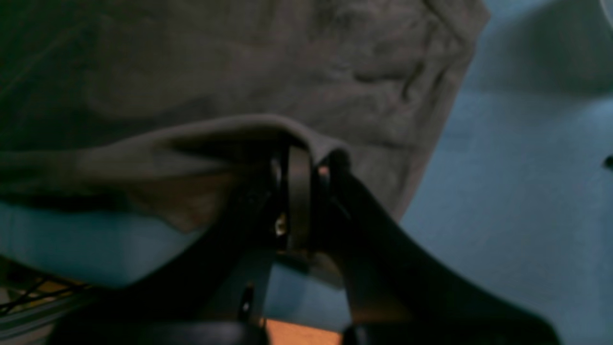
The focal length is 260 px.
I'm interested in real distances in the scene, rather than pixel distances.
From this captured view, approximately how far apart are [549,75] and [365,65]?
12.1cm

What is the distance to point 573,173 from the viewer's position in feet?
0.535

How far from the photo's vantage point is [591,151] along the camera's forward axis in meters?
0.163

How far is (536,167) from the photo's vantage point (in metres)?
0.166

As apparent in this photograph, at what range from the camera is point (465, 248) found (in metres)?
0.168

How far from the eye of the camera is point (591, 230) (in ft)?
0.524

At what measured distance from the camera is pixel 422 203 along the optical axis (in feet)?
0.563

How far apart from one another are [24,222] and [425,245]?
30.9cm

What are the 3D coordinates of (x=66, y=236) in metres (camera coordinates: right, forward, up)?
(-0.188, 0.204, -0.050)

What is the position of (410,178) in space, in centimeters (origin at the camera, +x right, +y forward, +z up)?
(6.5, 16.4, -0.3)

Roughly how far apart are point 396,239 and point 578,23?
221 mm

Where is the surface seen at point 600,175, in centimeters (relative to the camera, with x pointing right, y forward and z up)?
(18.4, 16.1, -0.1)

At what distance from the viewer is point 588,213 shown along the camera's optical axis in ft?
0.527

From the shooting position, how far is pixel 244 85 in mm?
173

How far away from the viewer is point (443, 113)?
169mm

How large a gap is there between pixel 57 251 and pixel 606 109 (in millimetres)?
403

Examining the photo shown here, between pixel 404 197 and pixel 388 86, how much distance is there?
0.071 metres

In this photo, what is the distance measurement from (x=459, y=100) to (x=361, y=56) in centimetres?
7.2
